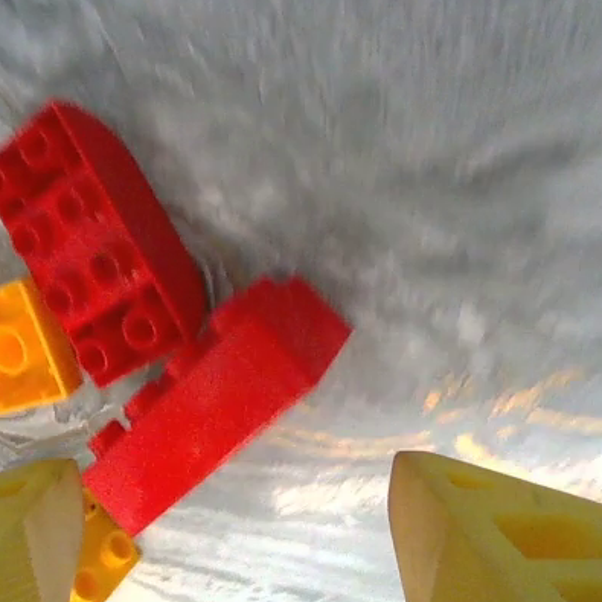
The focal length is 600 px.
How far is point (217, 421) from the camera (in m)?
0.120
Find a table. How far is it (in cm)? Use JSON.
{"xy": [503, 121], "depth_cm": 11.7}
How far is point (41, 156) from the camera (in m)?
0.136
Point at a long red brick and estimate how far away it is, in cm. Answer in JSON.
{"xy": [229, 378], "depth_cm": 11.7}
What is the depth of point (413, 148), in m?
0.125
